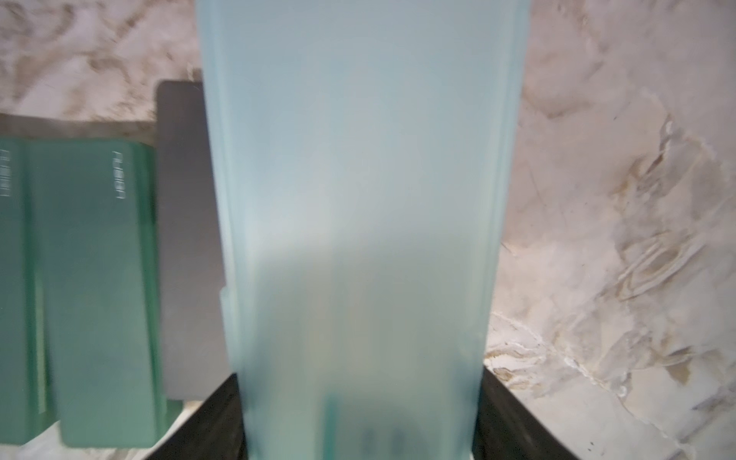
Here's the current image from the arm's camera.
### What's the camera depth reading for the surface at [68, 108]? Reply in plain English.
The depth of the surface at [68, 108] is 184 mm.

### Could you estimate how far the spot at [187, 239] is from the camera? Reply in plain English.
The distance between the lens and the spot at [187, 239] is 164 mm.

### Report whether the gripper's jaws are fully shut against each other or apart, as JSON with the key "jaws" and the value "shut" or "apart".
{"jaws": "apart"}

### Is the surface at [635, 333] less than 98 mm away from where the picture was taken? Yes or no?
no

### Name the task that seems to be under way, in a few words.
Moving or arranging box-like objects

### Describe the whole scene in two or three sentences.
A blurry, pale blue box-like object fills the middle of the view, with dark gripper fingers on either side of it at the bottom. To the left, two green rectangular objects and a flat dark grey one lie side by side. The surface beneath is pale and marble-patterned, with brownish veins.

